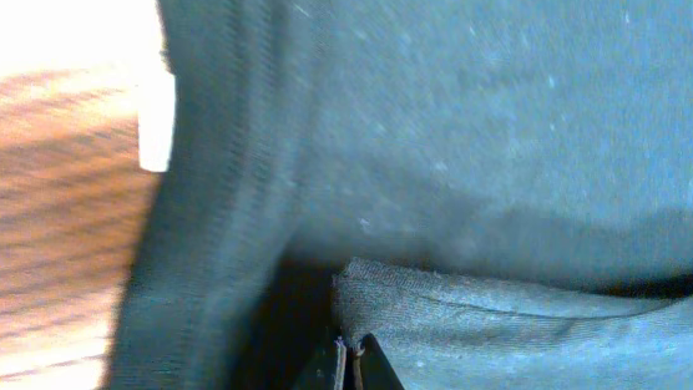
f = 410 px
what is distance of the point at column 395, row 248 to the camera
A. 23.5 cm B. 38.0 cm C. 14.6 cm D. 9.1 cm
C. 14.6 cm
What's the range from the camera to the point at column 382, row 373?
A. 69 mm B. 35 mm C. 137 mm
A. 69 mm
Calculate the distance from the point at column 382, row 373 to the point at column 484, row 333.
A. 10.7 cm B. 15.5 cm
A. 10.7 cm
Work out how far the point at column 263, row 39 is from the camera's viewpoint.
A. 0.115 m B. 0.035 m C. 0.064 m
A. 0.115 m
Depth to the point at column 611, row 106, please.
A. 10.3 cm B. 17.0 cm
B. 17.0 cm
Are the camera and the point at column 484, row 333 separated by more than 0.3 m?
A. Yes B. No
B. No
